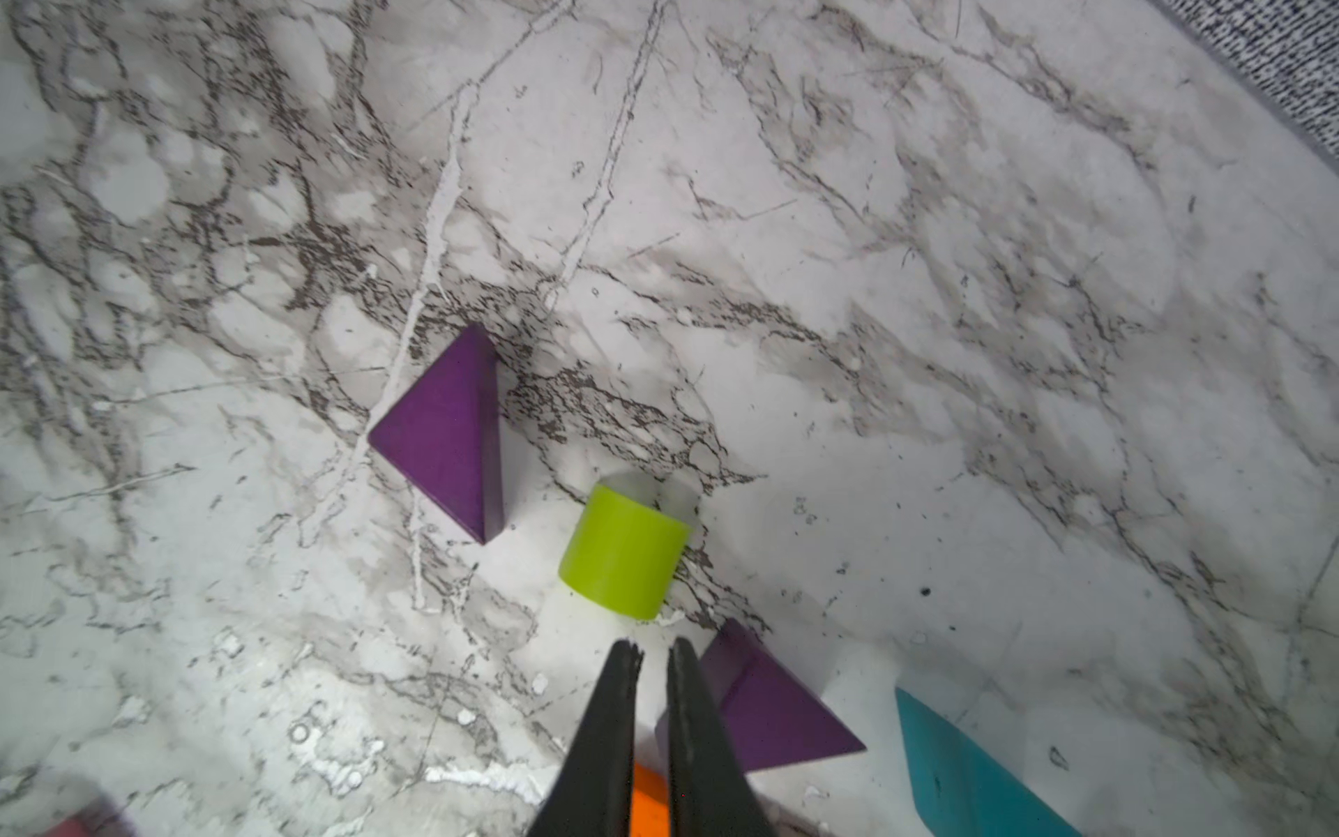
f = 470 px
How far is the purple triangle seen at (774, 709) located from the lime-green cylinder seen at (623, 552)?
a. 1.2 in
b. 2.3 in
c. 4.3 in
b
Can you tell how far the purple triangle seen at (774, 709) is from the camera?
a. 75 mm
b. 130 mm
b
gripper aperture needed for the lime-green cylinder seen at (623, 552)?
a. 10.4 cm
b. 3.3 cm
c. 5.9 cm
b
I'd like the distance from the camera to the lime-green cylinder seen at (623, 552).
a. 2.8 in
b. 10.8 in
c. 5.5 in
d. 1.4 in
c
